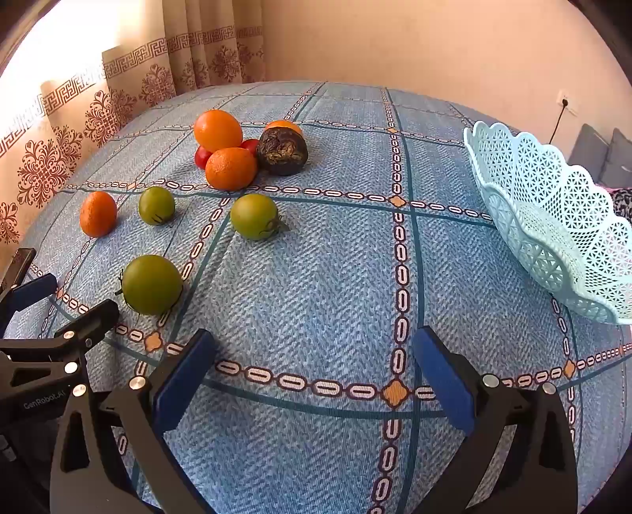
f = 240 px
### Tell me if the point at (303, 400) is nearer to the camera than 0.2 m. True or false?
True

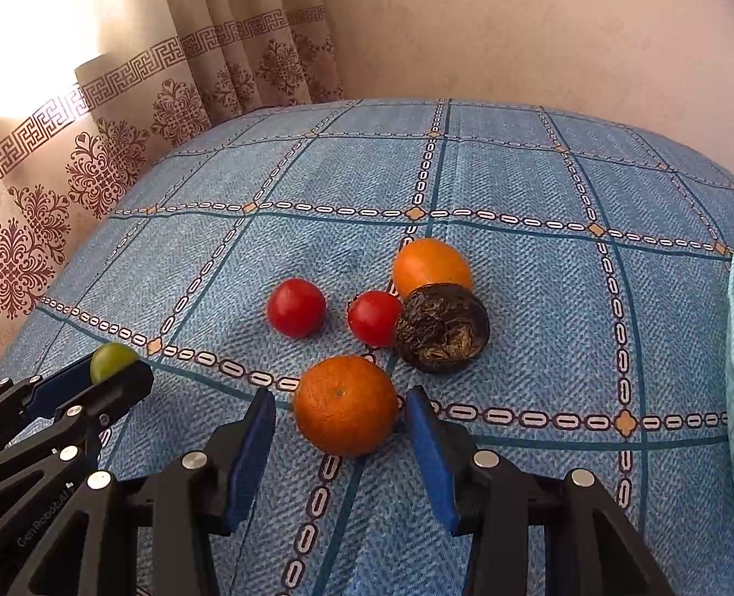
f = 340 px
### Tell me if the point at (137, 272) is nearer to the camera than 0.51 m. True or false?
True

